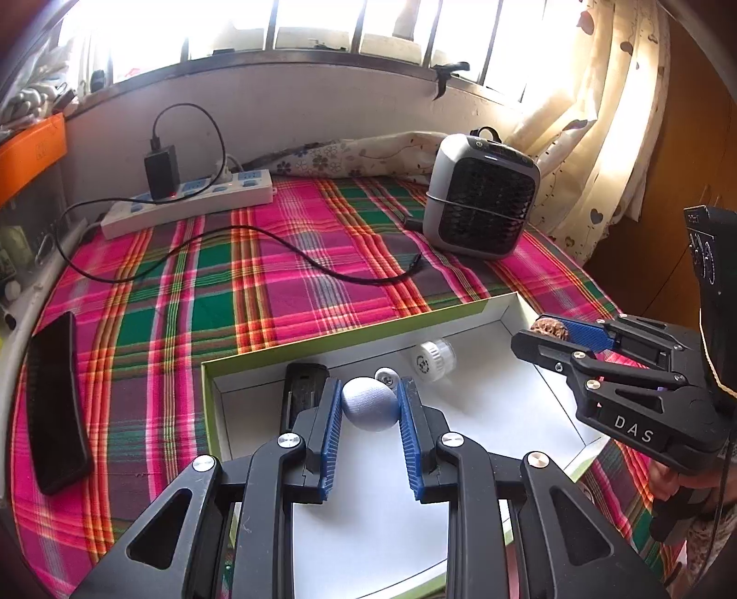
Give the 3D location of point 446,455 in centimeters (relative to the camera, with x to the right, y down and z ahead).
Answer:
(2.3, 4.1, 7.3)

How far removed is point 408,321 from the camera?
183mm

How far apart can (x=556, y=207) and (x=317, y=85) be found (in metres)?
0.634

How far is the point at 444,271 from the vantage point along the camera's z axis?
27.8cm

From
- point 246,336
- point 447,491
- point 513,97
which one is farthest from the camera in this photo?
point 513,97

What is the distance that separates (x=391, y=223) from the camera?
0.338 metres

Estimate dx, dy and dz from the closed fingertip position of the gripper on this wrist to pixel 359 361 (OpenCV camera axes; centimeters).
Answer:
(-0.5, -0.2, 6.0)

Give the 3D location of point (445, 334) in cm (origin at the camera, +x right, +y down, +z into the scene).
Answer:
(6.0, 1.6, 21.4)

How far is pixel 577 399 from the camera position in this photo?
0.100 m

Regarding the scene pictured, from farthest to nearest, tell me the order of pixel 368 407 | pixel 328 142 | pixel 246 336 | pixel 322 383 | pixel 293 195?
pixel 328 142 > pixel 293 195 > pixel 246 336 > pixel 322 383 > pixel 368 407

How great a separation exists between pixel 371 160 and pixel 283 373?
365 mm

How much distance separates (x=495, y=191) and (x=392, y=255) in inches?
5.02

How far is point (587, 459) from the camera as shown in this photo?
0.437 feet

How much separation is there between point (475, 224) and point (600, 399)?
22.8cm

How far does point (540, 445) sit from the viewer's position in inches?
6.32

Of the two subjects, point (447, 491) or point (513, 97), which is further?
point (513, 97)

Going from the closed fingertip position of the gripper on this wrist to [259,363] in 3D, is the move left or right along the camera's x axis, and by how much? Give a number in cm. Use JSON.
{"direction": "left", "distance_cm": 6.2}

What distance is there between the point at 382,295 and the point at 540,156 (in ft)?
1.489

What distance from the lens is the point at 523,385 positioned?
19.5 centimetres

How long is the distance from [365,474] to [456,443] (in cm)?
8.6

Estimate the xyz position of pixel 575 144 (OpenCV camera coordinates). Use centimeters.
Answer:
(40.4, -32.9, 36.8)

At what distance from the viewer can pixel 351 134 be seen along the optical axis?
419mm

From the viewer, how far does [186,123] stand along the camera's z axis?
0.298m

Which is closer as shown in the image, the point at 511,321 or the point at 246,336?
the point at 246,336

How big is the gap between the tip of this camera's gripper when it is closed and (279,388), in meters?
0.068

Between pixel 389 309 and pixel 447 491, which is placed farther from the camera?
pixel 389 309

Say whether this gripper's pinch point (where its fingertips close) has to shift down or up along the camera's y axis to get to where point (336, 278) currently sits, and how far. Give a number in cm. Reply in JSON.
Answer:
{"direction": "up", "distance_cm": 6.5}
